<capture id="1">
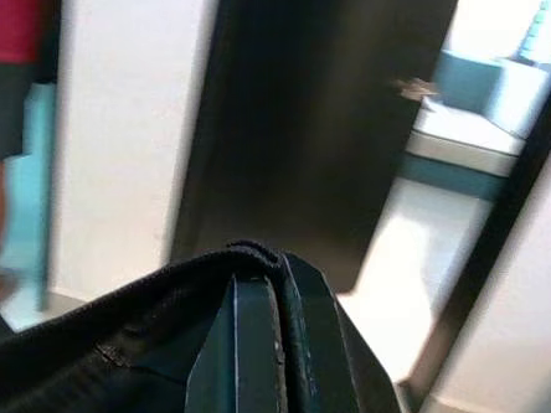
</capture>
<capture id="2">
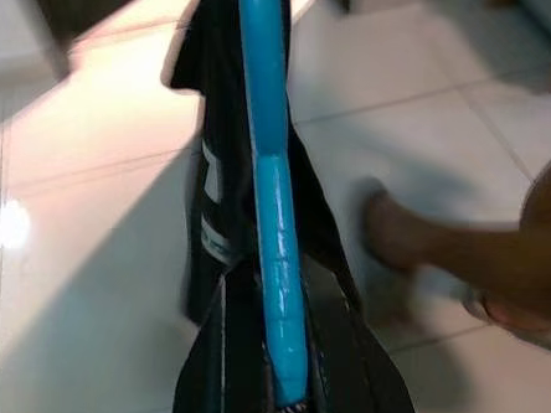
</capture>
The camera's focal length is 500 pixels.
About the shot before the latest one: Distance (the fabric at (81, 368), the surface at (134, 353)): 1.4 cm
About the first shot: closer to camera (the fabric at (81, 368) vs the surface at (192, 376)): the surface at (192, 376)
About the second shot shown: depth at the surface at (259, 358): 7.3 cm
